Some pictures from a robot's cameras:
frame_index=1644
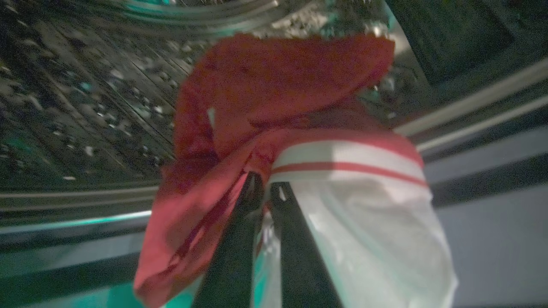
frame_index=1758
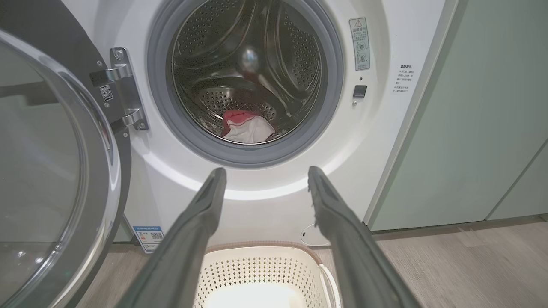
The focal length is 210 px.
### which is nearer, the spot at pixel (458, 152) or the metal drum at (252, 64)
the spot at pixel (458, 152)

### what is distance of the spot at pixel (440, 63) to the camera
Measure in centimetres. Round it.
approximately 35 cm

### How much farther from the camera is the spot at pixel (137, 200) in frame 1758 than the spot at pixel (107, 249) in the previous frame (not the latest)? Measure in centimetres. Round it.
35 cm

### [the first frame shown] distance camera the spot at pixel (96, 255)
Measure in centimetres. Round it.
approximately 11 cm

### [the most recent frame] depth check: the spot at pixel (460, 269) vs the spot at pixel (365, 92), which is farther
the spot at pixel (460, 269)

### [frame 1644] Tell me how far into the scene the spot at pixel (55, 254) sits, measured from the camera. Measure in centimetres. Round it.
approximately 10 cm

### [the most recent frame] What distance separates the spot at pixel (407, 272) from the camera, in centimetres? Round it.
approximately 58 cm

